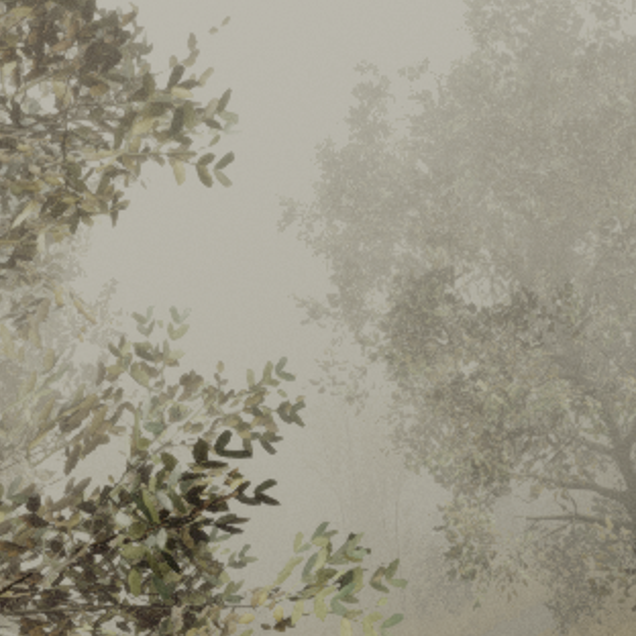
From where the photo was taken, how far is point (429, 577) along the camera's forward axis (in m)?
26.8

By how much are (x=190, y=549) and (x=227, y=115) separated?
8.96 ft

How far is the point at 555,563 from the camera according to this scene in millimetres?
18303

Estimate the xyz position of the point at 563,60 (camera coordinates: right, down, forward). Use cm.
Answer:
(520, -545, 1260)

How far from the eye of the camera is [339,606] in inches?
166

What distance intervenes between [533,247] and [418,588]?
17131mm

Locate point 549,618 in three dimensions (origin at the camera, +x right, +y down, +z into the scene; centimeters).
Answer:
(815, 1024, 2221)

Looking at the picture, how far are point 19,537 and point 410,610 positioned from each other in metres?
27.7

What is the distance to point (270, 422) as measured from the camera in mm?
5521

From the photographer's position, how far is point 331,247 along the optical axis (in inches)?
689

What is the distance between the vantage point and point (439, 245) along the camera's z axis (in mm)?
12874

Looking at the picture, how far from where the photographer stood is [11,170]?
4.59 metres

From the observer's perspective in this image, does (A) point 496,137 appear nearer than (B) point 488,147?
Yes

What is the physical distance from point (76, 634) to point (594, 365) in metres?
11.8

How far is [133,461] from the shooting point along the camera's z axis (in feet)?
11.2

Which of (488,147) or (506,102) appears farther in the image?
(488,147)

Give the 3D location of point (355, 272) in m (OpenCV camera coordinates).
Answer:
(1.07, -1.18, 15.82)

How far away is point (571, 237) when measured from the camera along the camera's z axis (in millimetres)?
16356

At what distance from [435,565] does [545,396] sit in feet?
60.2
